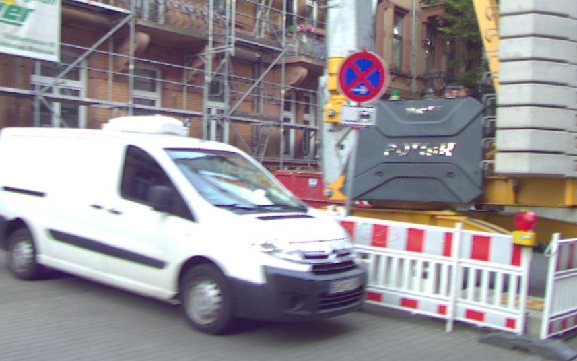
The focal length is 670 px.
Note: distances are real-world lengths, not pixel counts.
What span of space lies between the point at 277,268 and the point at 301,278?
0.22 meters

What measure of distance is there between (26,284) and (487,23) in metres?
7.14

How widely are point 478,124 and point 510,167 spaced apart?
0.94 meters

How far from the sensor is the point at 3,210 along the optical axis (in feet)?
27.3

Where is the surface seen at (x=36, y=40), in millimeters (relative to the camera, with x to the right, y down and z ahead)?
(-4891, -2664, 12404)

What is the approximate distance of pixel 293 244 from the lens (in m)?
6.30

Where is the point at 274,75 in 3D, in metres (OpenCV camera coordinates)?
(-0.47, -3.04, 20.47)

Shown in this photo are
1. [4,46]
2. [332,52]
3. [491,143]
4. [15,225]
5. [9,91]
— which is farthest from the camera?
[9,91]

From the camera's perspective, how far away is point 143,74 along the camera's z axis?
14.8 meters

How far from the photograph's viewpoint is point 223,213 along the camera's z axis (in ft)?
20.7

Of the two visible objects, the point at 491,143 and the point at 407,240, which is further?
the point at 491,143

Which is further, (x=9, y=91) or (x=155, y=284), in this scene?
(x=9, y=91)

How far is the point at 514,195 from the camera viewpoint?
9.99m

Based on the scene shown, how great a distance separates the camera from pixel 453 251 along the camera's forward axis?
7557 millimetres

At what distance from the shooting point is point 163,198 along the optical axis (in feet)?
21.2

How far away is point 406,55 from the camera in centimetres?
2813

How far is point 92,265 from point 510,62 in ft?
18.5

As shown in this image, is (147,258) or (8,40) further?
(8,40)

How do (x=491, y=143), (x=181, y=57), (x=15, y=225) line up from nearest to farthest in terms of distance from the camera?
(x=15, y=225) → (x=491, y=143) → (x=181, y=57)

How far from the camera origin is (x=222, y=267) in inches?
248

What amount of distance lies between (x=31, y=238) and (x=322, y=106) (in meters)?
5.22

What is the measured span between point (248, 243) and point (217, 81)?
14491 millimetres

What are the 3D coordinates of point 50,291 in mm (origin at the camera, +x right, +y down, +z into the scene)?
(-2747, 1247, 7406)
